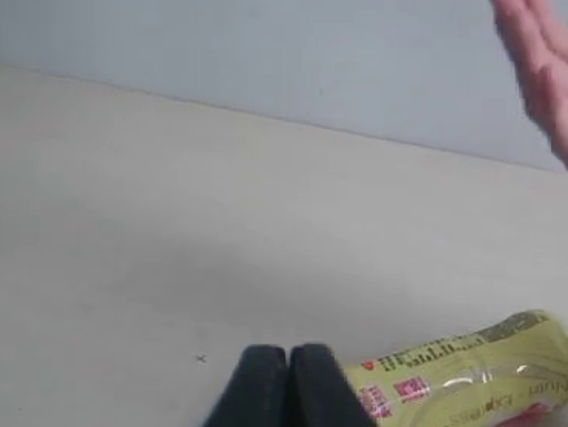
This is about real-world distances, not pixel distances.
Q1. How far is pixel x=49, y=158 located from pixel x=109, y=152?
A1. around 6.5 centimetres

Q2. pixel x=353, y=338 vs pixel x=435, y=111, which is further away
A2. pixel x=435, y=111

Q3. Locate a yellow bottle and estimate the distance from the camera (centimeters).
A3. x=468, y=398, 46.1 centimetres

